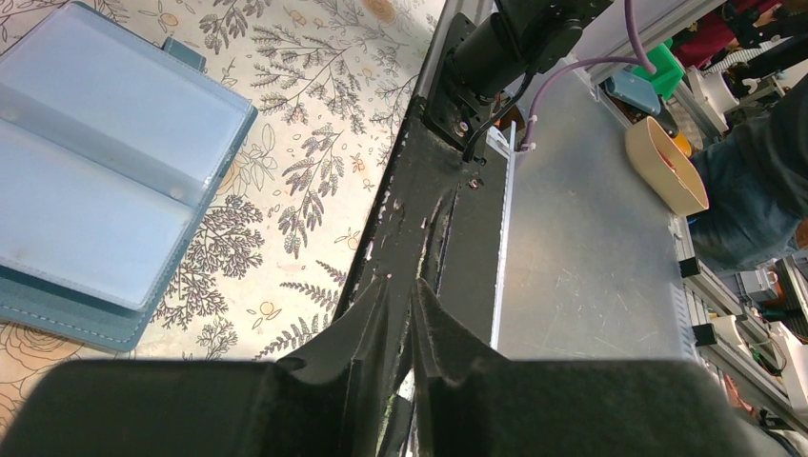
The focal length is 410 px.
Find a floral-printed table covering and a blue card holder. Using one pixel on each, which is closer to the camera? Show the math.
Floral-printed table covering: pixel (321, 57), depth: about 31.9 cm
Blue card holder: pixel (119, 151), depth: about 19.4 cm
Depths: 19.4 < 31.9
Answer: blue card holder
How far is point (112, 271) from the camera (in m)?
0.170
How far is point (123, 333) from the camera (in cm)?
17.3
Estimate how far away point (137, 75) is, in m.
0.208
